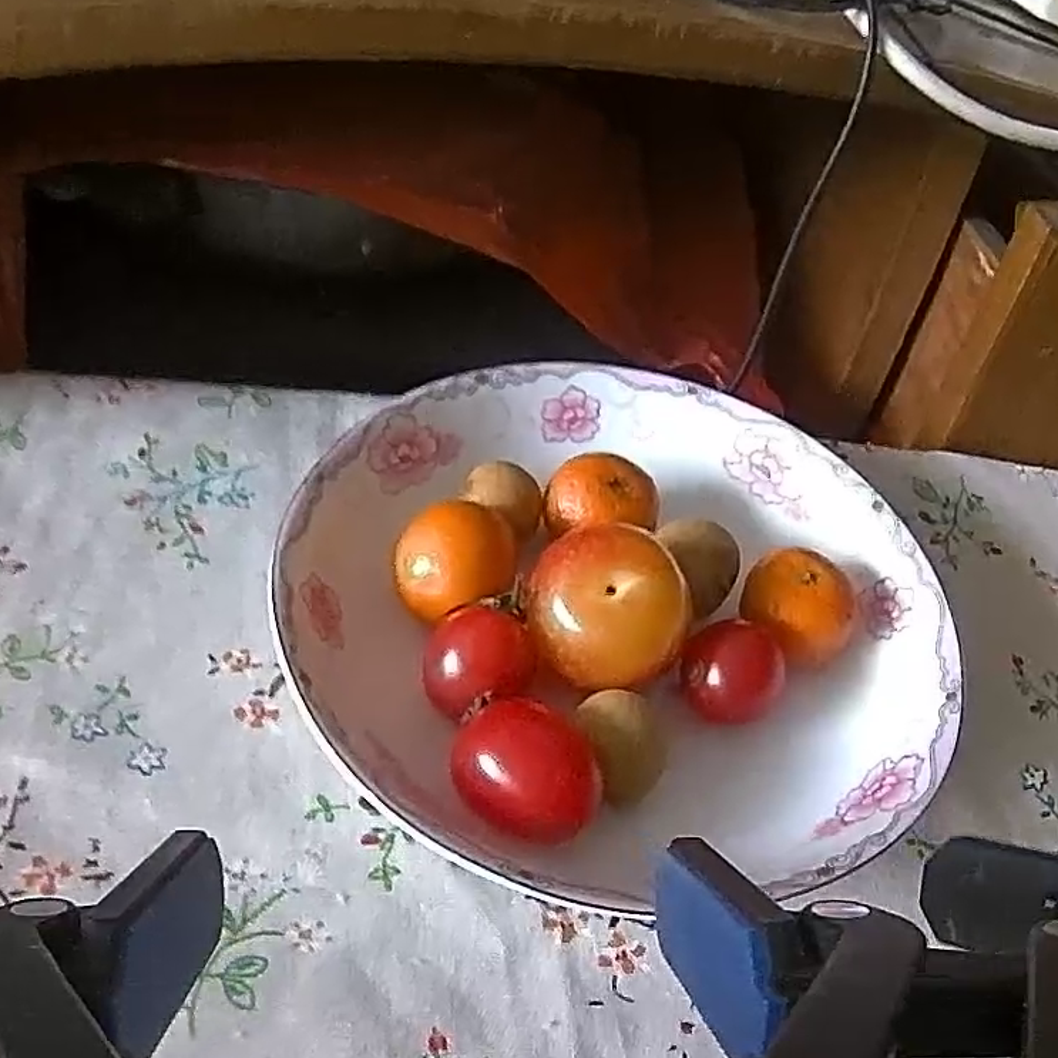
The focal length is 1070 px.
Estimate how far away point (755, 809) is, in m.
0.26
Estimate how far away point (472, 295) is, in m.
0.42
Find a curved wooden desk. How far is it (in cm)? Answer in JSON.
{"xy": [165, 9], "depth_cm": 25.4}
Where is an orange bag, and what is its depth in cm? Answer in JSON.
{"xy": [450, 180], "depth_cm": 37.4}
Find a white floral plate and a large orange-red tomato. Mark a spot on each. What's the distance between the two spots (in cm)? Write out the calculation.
White floral plate: pixel (820, 792), depth ≈ 26.0 cm
Large orange-red tomato: pixel (607, 607), depth ≈ 25.5 cm
Gap across the image ≈ 7.5 cm
Depth gap = 26.0 - 25.5 = 0.5 cm
Total distance = √(gap across the image² + depth gap²) = √(7.5² + 0.5²) = 7.5 cm
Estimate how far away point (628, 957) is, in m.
0.24
